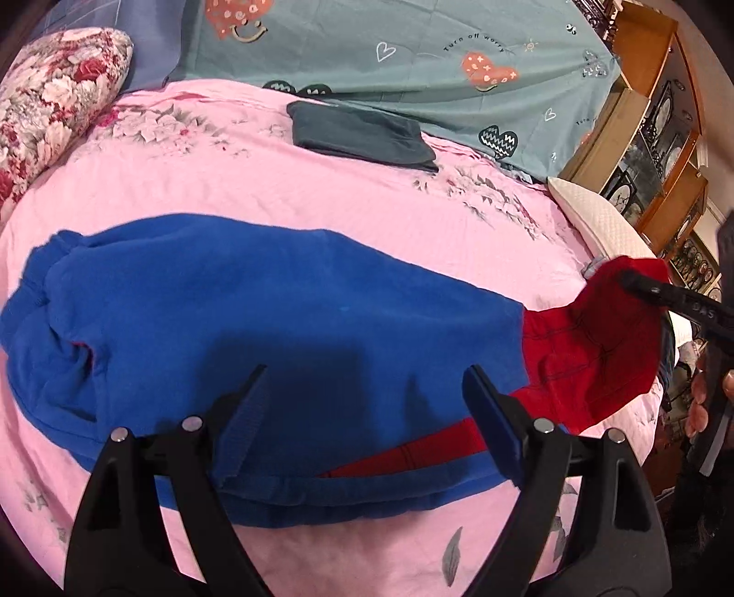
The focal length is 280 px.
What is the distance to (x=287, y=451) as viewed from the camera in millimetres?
118

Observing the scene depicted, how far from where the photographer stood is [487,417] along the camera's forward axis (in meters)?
0.087

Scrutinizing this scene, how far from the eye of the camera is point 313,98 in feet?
1.573

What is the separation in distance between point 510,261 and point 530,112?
60.1 centimetres

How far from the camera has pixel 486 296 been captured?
25.2 cm

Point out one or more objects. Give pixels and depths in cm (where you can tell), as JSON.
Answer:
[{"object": "pants", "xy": [257, 331], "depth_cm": 15.3}, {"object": "teal cloth", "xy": [413, 64], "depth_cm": 47.2}, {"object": "bed", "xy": [321, 216], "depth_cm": 27.8}, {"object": "small dark green folded cloth", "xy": [363, 133], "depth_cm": 41.9}, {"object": "rose-patterned bolster", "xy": [51, 101]}]

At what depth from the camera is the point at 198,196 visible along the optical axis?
0.236 m

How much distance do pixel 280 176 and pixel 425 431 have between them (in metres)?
0.298

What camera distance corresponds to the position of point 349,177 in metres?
0.347

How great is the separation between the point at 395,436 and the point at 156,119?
21.08 inches

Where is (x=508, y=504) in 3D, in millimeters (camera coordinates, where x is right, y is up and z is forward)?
(97, -145, 133)

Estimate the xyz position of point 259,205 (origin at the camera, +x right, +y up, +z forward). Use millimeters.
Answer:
(-106, 85, 257)

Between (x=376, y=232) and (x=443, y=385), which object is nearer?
(x=443, y=385)

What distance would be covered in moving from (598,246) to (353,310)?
781 millimetres

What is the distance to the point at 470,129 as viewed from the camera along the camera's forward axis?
631 millimetres

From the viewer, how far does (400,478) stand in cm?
12.1

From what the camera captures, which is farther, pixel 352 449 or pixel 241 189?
pixel 241 189

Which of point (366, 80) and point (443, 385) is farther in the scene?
point (366, 80)
